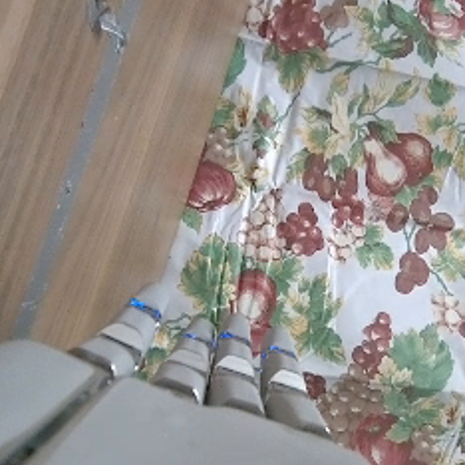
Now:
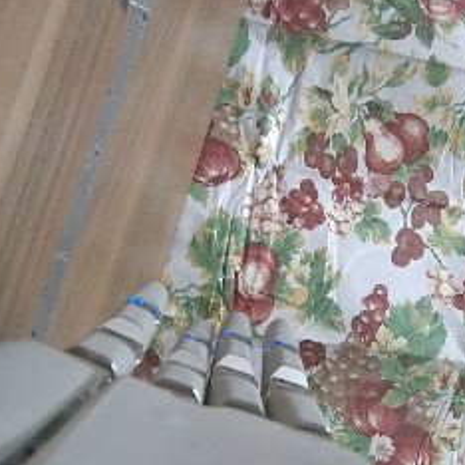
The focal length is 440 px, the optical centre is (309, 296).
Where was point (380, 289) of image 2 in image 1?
[383, 317]
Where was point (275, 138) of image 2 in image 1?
[272, 160]
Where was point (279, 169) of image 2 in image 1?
[276, 193]
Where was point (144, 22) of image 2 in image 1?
[122, 48]
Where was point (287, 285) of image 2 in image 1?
[284, 314]
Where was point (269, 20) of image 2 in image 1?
[265, 40]
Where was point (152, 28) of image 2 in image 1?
[132, 54]
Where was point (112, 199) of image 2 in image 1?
[89, 237]
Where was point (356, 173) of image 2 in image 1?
[357, 196]
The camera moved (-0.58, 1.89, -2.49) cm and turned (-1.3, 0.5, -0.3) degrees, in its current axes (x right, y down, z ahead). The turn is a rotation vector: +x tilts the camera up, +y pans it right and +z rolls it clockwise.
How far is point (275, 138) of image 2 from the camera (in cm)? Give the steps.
In image 1: (272, 160)
Lens distortion: small, but non-square pixels can throw off triangulation
Estimated depth ≈ 53.1 cm
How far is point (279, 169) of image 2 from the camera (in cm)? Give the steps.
In image 1: (276, 193)
Lens distortion: small, but non-square pixels can throw off triangulation
Estimated depth ≈ 52.9 cm
